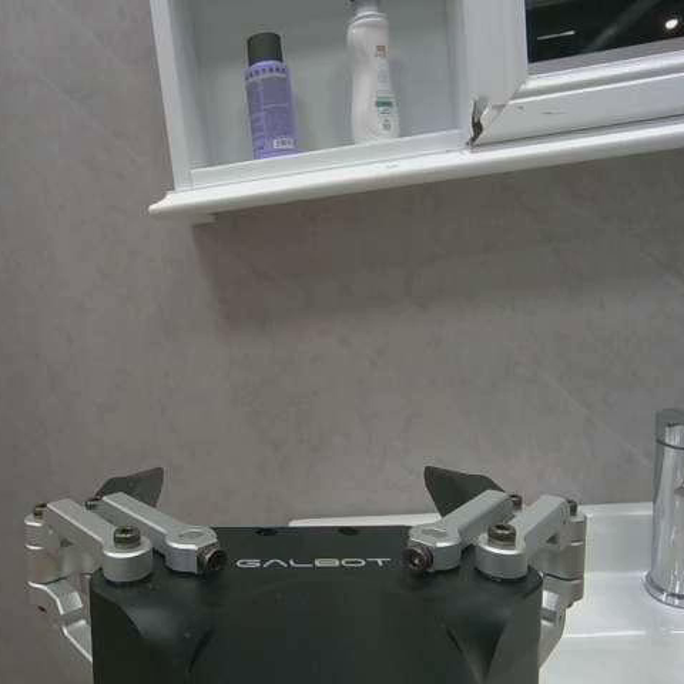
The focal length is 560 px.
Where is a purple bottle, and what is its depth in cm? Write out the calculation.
Position in the image: (271, 97)
Endpoints: (247, 97), (291, 92)
Apparent size = sqrt((291 - 247)^2 + (97 - 92)^2) = 44 px
Physical size ≈ 4.5 cm
Depth = focal length * physical size / apparent size = 560 * 4.5 / 44 = 57.3 cm
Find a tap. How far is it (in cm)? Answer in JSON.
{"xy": [680, 505], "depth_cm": 53.6}
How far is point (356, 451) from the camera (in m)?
0.65
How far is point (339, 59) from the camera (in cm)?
57.2
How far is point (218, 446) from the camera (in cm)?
67.7
